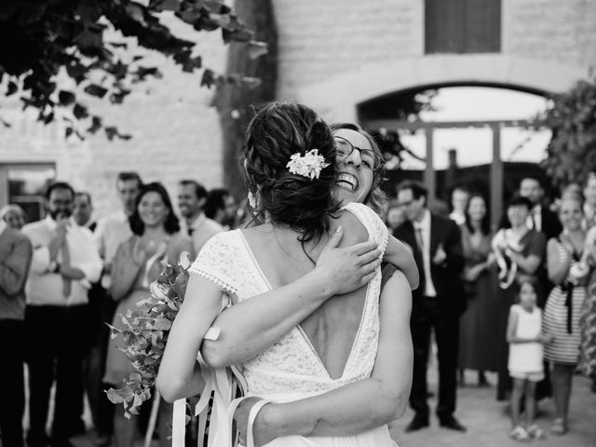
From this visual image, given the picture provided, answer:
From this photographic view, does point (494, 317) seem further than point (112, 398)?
Yes

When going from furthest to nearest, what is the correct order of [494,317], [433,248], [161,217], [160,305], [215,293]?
[494,317]
[433,248]
[161,217]
[160,305]
[215,293]

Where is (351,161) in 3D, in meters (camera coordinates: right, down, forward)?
(0.18, -0.20, 2.76)

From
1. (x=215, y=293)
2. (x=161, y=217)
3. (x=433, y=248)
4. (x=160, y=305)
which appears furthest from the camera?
(x=433, y=248)

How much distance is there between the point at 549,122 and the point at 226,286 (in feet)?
29.2

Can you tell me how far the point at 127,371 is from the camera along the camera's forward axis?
5.26 m

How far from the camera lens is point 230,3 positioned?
10758 mm

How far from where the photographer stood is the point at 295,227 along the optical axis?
2219 mm

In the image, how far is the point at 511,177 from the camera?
11516 mm

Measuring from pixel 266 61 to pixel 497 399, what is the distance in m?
5.54

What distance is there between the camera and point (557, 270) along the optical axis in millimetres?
6441

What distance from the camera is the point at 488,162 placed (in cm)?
1160

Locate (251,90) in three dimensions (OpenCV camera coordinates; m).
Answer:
(-0.60, -1.72, 10.84)

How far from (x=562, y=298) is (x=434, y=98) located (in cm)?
577

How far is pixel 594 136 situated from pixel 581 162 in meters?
0.35

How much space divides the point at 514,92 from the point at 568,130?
6.74 feet

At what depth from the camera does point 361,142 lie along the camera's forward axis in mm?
2834

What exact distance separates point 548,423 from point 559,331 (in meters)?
0.91

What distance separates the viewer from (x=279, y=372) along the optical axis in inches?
87.4

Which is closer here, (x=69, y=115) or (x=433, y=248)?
(x=433, y=248)

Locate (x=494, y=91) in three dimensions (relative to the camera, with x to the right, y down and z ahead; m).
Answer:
(2.72, -1.83, 11.62)

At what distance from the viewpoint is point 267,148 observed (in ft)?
7.04

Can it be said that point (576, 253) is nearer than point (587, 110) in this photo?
Yes
